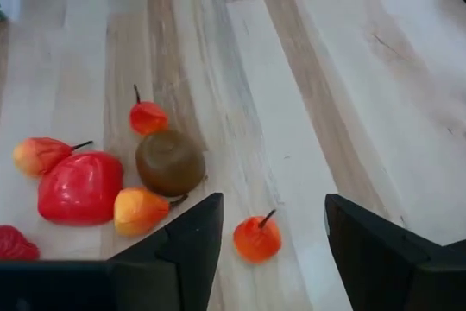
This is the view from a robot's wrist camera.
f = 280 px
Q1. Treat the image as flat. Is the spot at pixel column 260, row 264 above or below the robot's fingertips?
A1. below

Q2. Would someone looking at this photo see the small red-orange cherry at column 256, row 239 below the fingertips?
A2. yes

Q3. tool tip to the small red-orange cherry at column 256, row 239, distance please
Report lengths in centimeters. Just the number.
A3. 7.0

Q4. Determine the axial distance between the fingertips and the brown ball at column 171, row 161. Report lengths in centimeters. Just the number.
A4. 8.4

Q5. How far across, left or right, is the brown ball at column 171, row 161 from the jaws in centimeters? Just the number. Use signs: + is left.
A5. +6.4

